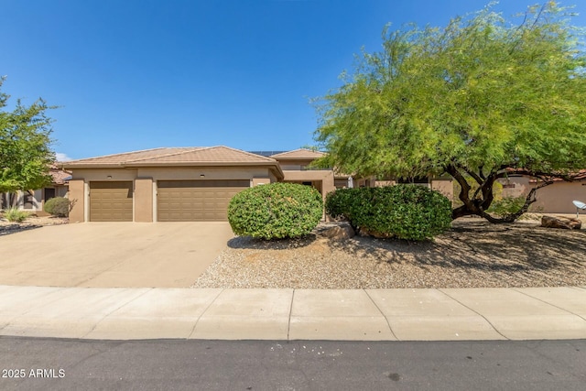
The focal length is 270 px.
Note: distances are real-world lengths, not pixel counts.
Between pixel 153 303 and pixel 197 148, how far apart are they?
15824 millimetres

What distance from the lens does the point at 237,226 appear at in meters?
7.70

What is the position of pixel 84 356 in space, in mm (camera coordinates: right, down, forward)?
(-2435, 1884, 3180)

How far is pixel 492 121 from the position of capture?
527 centimetres

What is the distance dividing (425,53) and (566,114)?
3.10 metres

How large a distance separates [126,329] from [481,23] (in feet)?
30.4

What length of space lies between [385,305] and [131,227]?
40.2 feet

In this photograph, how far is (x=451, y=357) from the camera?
3.12 metres

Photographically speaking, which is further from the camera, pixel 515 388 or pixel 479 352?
pixel 479 352

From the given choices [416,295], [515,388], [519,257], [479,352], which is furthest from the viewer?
[519,257]

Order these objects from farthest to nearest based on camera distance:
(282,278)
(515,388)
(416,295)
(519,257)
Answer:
(519,257), (282,278), (416,295), (515,388)

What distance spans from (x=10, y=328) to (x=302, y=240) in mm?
6251

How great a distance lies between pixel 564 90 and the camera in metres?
5.55

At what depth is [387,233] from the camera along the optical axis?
782 centimetres

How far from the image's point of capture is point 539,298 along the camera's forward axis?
4633 millimetres

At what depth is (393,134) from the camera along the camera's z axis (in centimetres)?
594

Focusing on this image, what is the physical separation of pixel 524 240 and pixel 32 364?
11567mm

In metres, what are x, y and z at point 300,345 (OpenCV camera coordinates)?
(0.10, 1.85, 3.36)

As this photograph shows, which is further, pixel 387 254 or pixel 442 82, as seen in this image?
pixel 387 254

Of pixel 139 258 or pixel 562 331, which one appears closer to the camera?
pixel 562 331

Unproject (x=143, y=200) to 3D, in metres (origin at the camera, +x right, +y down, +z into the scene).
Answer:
(-7.87, 0.24, 14.30)

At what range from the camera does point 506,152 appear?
19.4 feet

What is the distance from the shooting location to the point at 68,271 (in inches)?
253
